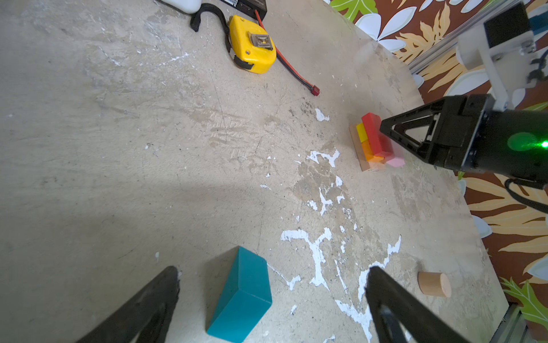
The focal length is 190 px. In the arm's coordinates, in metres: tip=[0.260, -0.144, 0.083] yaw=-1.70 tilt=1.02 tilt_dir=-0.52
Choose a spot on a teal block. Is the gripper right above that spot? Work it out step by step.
Teal block: at (244, 304)
Going straight down, the gripper lands at: (226, 276)
Gap right in the picture ≈ 0.009 m
Gap up in the picture ≈ -0.016 m
Picture right, in the arm's axes = (cos(yaw), sin(yaw)) = (cos(-1.70), sin(-1.70)) = (-0.129, -0.992)
Picture up, in the arm's axes = (-sin(yaw), cos(yaw)) = (0.992, -0.129)
Move = gap right × picture right + gap up × picture up = 0.009 × (-0.129, -0.992) + (-0.016) × (0.992, -0.129) = (-0.017, -0.007) m
Goal = tip + move = (0.260, -0.144) + (-0.017, -0.007) = (0.243, -0.151) m
Distance to move = √((-0.017)² + (-0.007)²) = 0.018 m
Lined up (within 0.02 m)? 0.018 < 0.02, so yes
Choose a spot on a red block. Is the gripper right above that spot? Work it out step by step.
Red block: at (379, 142)
Going straight down, the gripper lands at: (226, 276)
Gap right in the picture ≈ 0.201 m
Gap up in the picture ≈ 0.156 m
Picture right, in the arm's axes = (cos(yaw), sin(yaw)) = (cos(-1.70), sin(-1.70)) = (-0.129, -0.992)
Picture up, in the arm's axes = (-sin(yaw), cos(yaw)) = (0.992, -0.129)
Move = gap right × picture right + gap up × picture up = 0.201 × (-0.129, -0.992) + 0.156 × (0.992, -0.129) = (0.129, -0.220) m
Goal = tip + move = (0.260, -0.144) + (0.129, -0.220) = (0.389, -0.364) m
Distance to move = √(0.129² + (-0.220)²) = 0.255 m
Lined up (within 0.02 m)? 0.255 ≥ 0.02, so no
